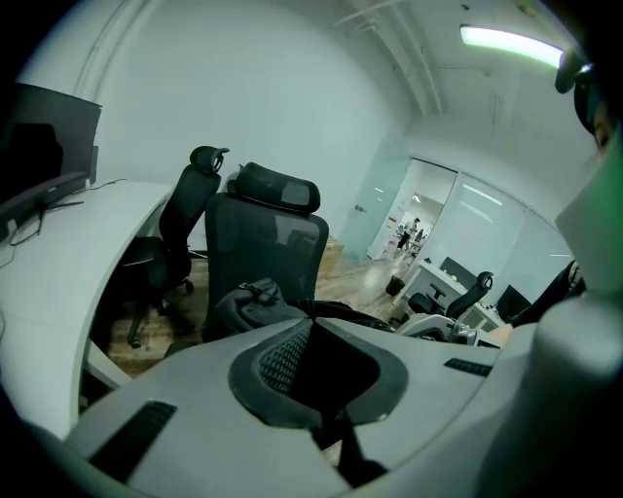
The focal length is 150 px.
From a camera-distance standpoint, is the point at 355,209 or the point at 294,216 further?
the point at 355,209

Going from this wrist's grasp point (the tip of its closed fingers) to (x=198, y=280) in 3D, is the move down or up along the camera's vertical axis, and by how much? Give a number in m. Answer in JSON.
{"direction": "down", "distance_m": 0.257}

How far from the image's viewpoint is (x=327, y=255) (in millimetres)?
2078

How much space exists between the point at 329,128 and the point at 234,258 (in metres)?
1.859

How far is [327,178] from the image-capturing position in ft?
6.097

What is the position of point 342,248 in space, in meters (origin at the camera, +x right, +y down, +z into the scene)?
(0.458, 0.004, 2.222)

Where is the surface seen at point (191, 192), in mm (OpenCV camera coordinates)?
(-709, -330, 687)

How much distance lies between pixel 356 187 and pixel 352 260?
1506 mm

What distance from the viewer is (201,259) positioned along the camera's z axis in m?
1.446

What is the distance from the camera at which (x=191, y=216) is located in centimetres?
64.2

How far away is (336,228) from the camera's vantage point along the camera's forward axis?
240.8cm

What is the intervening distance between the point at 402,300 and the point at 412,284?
0.962ft

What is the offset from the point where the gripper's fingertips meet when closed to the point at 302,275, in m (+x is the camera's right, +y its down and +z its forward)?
(-0.054, 0.073, 0.552)

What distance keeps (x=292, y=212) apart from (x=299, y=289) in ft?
1.153

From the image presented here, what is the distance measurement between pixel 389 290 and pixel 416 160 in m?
2.801

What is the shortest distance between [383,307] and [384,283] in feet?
2.660

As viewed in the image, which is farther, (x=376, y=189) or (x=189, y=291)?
(x=376, y=189)

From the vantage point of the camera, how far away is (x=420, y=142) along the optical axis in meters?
2.249

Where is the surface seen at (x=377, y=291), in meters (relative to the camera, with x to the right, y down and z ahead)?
(1.077, 0.718, 2.271)

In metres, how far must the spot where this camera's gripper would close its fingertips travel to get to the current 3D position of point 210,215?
0.545

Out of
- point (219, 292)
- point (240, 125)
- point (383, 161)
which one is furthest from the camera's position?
point (383, 161)

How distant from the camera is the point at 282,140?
1.300 m

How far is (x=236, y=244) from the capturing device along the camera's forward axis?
51.1 centimetres

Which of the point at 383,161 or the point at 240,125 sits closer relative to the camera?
the point at 240,125

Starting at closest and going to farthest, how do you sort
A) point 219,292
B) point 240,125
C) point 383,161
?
1. point 219,292
2. point 240,125
3. point 383,161

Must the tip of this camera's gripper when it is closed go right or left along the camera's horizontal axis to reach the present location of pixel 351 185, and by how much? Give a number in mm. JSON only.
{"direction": "right", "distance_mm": 612}

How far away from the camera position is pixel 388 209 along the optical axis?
2.839 metres
